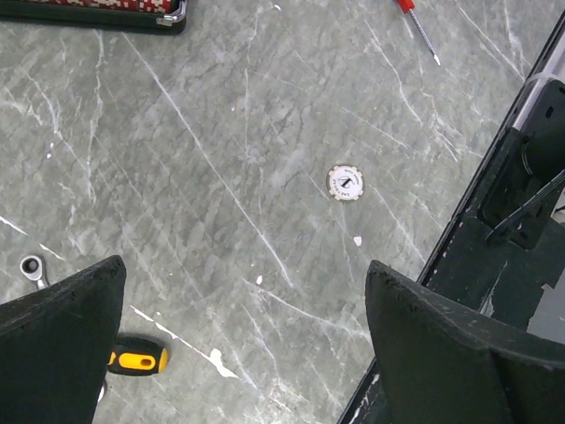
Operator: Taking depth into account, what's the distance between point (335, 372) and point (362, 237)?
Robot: Estimated: 13.2 centimeters.
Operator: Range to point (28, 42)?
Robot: Looks like 37.6 centimeters.
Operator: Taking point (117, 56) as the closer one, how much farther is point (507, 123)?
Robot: Point (507, 123) sits 7.5 centimeters further back.
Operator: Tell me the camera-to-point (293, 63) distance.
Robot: The camera is 42.9 centimeters from point (293, 63).
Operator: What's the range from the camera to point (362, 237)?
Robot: About 40.9 centimeters from the camera.
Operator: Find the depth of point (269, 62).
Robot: 42.4 centimeters from the camera.
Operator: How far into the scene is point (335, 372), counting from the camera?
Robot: It's 37.9 centimeters away.
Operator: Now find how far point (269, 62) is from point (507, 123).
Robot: Just about 27.7 centimeters.
